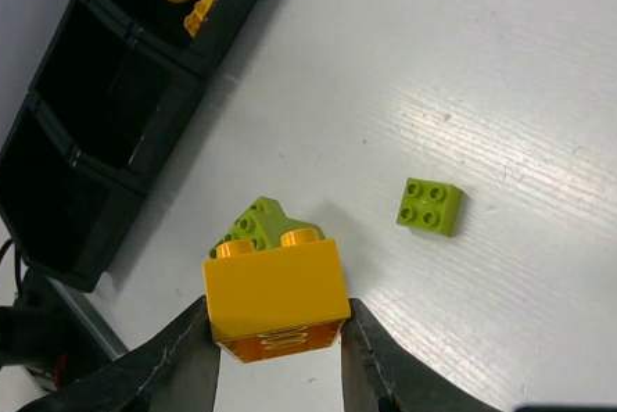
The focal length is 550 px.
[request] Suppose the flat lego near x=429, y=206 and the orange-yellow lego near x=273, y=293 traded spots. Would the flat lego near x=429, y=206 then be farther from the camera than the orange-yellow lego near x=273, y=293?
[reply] no
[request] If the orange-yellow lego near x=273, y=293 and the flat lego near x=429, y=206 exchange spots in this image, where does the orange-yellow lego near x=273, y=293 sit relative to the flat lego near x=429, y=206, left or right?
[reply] right
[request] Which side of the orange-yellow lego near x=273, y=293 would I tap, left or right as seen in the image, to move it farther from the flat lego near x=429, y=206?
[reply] right
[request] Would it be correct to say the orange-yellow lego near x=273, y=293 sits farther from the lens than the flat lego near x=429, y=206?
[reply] no
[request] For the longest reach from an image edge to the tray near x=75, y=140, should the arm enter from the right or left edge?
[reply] right
